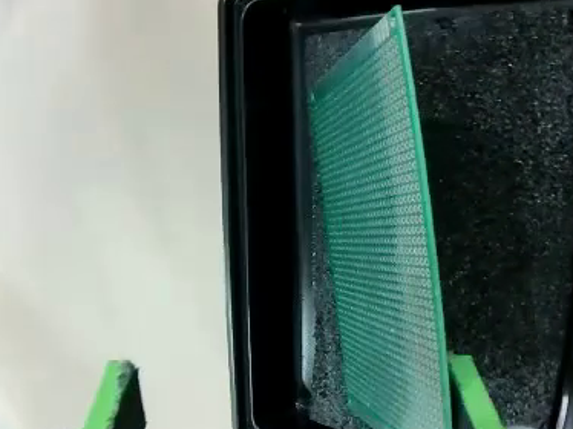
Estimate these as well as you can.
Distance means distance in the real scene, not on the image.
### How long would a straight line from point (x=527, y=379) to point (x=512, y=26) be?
That's roughly 10.9 cm.

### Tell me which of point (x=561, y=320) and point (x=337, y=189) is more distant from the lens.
The more distant is point (x=337, y=189).

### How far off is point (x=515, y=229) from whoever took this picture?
Point (x=515, y=229) sits about 15.8 cm away.

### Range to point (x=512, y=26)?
Its depth is about 15.0 cm.

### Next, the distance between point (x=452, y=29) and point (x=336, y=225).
Roughly 8.0 cm.

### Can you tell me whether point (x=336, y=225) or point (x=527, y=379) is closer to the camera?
point (x=527, y=379)

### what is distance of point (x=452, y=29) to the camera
About 16.3 cm.

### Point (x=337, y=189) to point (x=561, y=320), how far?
Best guess: 8.8 cm.

